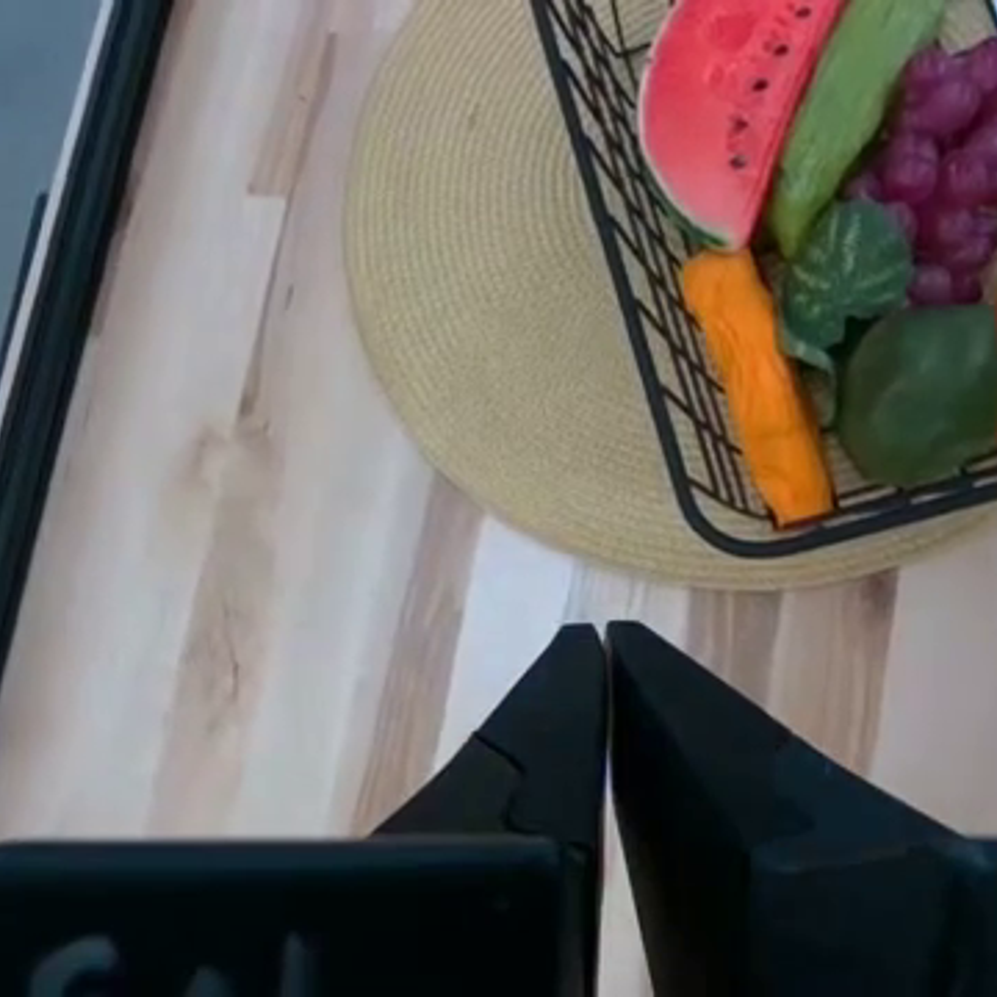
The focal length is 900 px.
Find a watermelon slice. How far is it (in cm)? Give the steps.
Location: (738, 51)
Endpoints: (646, 70), (788, 126)
Size in pixels = sqrt((788 - 646)^2 + (126 - 70)^2) = 153 px
True size: about 6.4 cm
Distance = focal length * true size / size in pixels = 900 * 6.4 / 153 = 37.6 cm
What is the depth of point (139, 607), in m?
0.430
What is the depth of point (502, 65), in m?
0.432
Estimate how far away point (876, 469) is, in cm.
34.0
